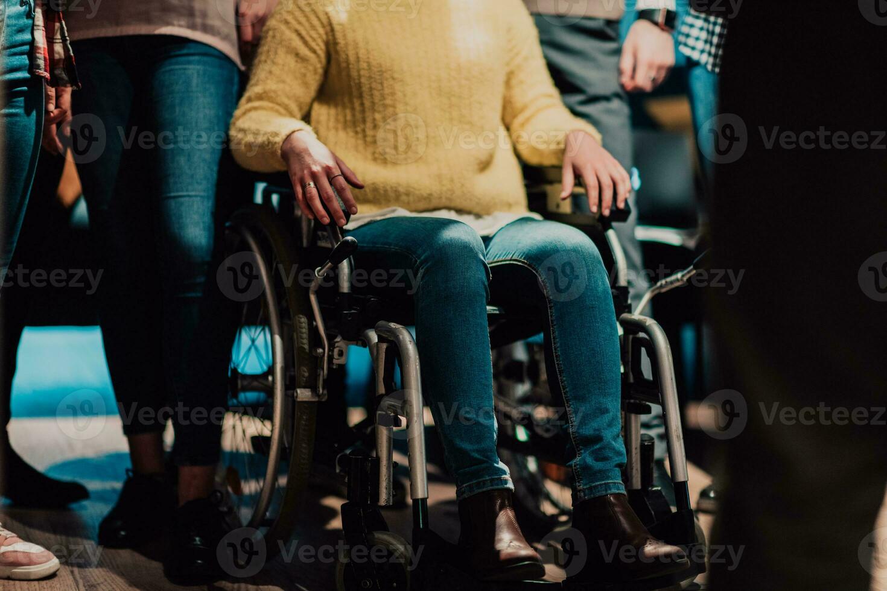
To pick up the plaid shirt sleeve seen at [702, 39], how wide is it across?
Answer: around 0.15 metres
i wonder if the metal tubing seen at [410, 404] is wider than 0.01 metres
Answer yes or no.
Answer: yes
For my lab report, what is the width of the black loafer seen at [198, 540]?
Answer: around 0.08 metres
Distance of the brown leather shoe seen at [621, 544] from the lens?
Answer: around 1.96 metres
